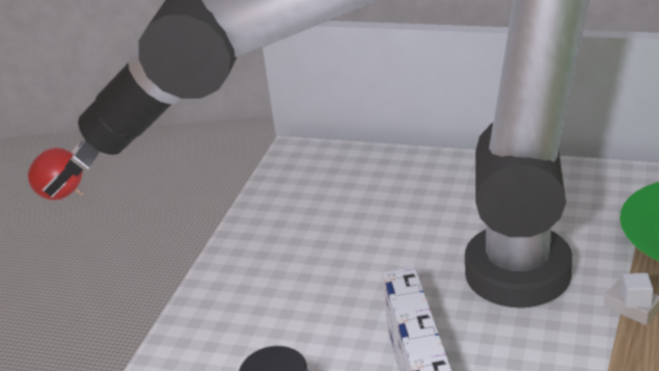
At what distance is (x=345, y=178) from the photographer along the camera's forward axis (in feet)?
4.346

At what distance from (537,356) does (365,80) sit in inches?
20.59

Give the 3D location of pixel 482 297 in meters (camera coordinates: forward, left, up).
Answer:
(1.080, -0.174, -0.128)

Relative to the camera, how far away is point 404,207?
4.107 ft

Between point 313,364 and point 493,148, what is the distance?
0.302 m

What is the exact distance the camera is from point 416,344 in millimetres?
908

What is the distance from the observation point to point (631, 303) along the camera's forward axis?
101.5cm

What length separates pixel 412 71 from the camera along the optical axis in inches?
52.57

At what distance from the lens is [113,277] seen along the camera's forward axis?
8.728 ft

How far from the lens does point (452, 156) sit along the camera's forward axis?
1344mm

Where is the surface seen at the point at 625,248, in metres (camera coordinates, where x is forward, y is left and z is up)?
(1.133, -0.357, -0.077)

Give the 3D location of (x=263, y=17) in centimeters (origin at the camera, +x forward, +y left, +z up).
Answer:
(93.3, 6.5, 16.6)

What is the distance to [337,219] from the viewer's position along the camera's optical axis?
1.244m

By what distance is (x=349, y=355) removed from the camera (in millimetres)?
1031
